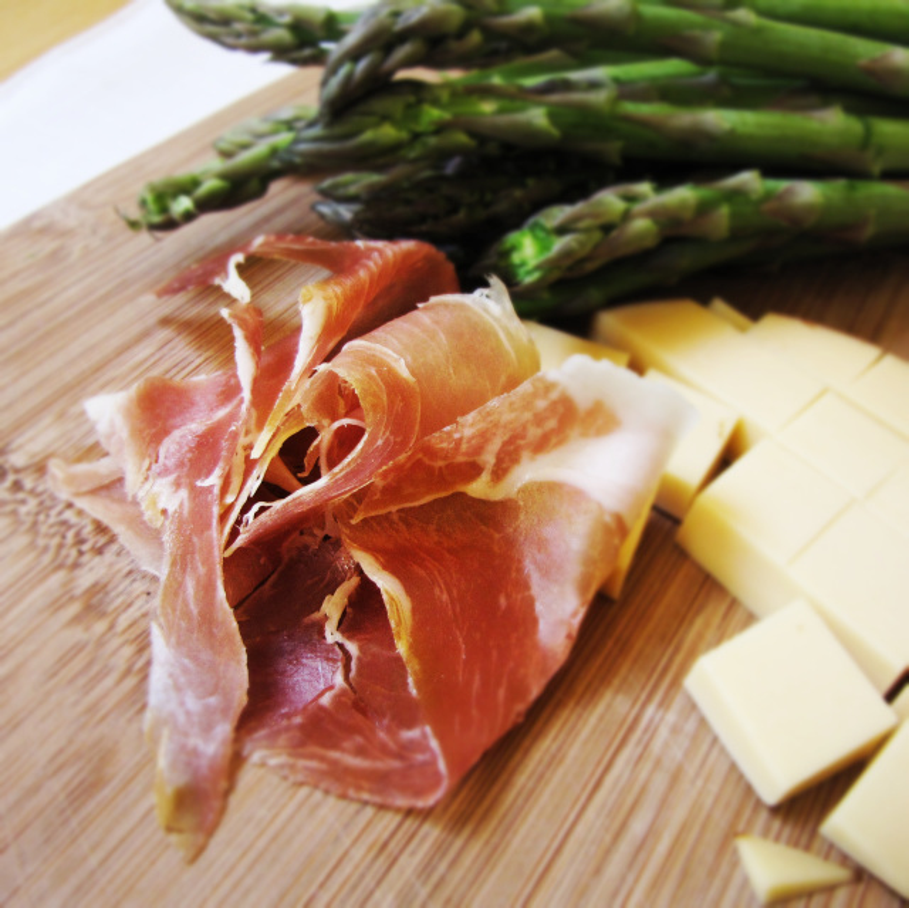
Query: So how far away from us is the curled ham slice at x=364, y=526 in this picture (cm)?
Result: 17.7
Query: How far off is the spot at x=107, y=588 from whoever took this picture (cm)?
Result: 17.5
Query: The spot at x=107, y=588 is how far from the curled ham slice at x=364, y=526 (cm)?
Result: 4.1
